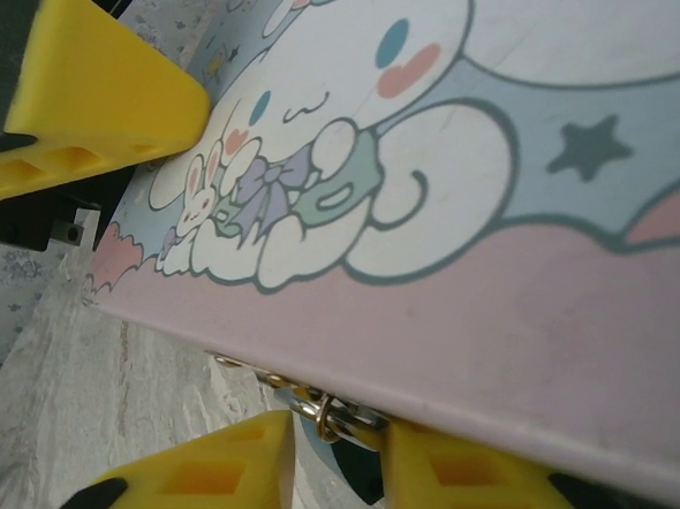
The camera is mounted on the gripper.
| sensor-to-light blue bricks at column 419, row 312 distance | no light blue bricks in this image |
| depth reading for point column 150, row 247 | 94 millimetres |
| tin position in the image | column 480, row 282 |
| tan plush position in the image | no tan plush in this image |
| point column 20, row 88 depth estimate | 86 millimetres |
